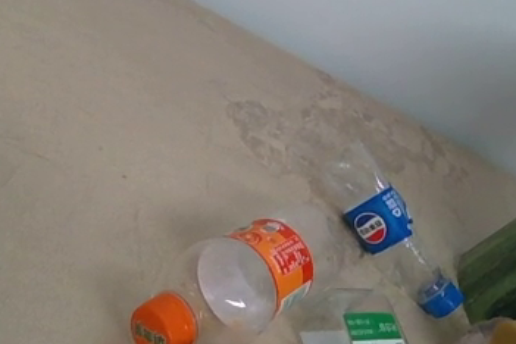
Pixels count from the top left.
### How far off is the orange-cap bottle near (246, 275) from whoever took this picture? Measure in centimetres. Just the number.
31.4

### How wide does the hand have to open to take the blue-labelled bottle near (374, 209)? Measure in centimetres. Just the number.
4.4

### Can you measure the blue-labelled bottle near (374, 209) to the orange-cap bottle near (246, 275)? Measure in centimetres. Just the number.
19.2

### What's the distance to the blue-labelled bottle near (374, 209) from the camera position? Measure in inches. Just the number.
18.3

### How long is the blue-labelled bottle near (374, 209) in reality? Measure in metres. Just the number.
0.154

